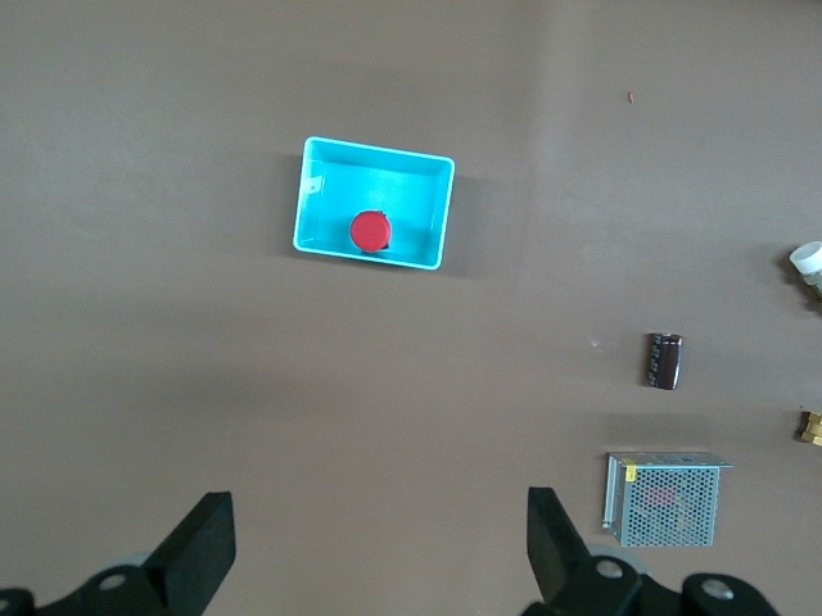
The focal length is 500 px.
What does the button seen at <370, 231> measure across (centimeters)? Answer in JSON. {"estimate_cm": 3.9}
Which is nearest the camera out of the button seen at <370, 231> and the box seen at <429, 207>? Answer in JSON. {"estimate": "button"}
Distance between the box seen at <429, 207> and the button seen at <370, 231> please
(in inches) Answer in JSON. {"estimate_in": 4.1}
